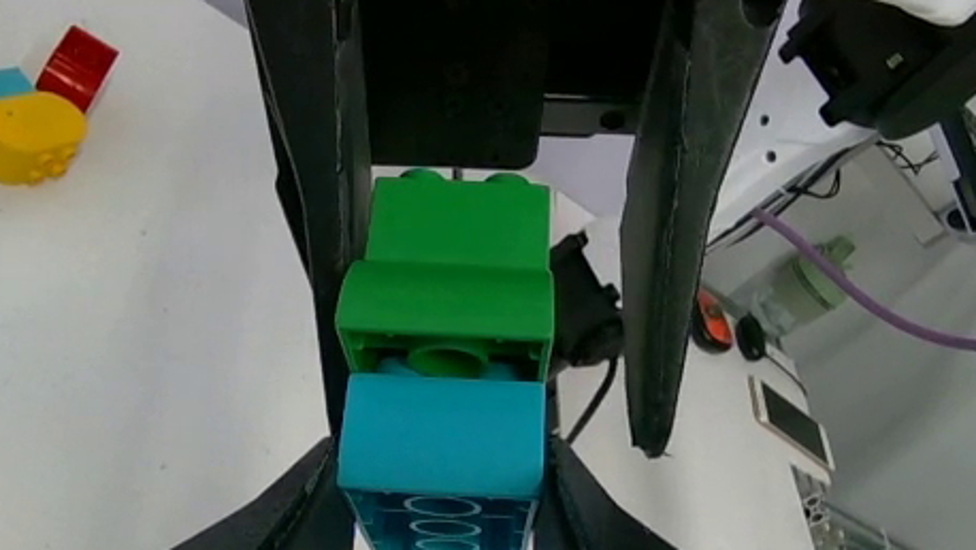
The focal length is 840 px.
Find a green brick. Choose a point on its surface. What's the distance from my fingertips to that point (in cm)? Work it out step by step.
Where the fingertips would meet: pixel (443, 452), depth: about 14.9 cm
Green brick: pixel (452, 284), depth: about 13.0 cm
Forward = object depth - fingertip depth = 13.0 - 14.9 = -1.9 cm
Right of the fingertips: about 0.2 cm
Down from the fingertips: about -2.8 cm
Straight-line distance = sqrt(forward^2 + right^2 + down^2) = sqrt((-1.9)^2 + 0.2^2 + (-2.8)^2) = 3.4 cm
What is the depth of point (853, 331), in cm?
128.5
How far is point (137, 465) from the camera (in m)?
0.45
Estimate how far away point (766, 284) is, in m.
1.15
